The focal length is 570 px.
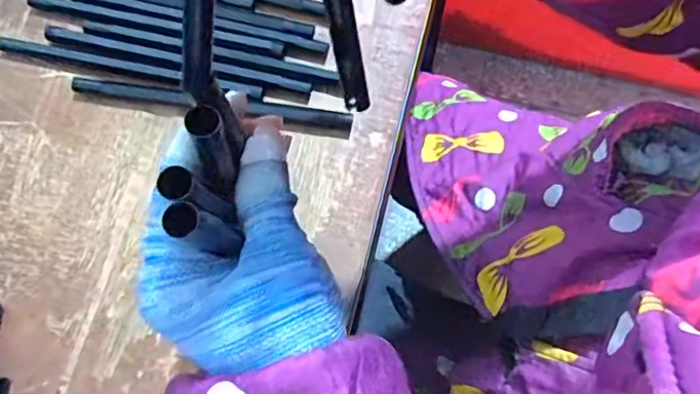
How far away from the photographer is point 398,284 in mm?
523

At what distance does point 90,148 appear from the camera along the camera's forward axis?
0.378m

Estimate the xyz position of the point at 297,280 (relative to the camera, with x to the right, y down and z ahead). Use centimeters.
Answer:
(-1.9, 3.0, 20.4)

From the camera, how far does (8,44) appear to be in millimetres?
393

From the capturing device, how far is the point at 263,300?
0.199 m

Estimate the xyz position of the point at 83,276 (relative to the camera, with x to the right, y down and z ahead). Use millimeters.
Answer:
(-164, 49, 353)

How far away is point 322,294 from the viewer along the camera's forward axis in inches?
8.18

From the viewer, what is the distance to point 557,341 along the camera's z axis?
311mm

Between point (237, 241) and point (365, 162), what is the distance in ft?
0.574

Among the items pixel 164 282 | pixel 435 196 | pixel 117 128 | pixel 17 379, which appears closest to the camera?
pixel 164 282

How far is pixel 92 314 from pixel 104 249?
40 millimetres

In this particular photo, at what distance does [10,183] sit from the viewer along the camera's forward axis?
14.62 inches

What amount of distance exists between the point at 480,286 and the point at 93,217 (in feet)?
0.834

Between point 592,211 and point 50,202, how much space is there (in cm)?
33.7

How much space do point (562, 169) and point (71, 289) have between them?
1.083 ft

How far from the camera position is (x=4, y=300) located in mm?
350

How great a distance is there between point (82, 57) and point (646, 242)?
14.58 inches

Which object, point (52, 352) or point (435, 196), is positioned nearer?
point (52, 352)

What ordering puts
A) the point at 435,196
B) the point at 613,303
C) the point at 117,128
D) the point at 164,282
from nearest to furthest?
1. the point at 164,282
2. the point at 613,303
3. the point at 117,128
4. the point at 435,196

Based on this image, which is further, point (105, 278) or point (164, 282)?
point (105, 278)

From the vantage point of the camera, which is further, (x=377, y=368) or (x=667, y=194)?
(x=667, y=194)

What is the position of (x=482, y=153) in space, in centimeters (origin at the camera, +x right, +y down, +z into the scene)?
(11.7, -3.8, 50.2)

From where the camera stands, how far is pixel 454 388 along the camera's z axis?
1.194ft
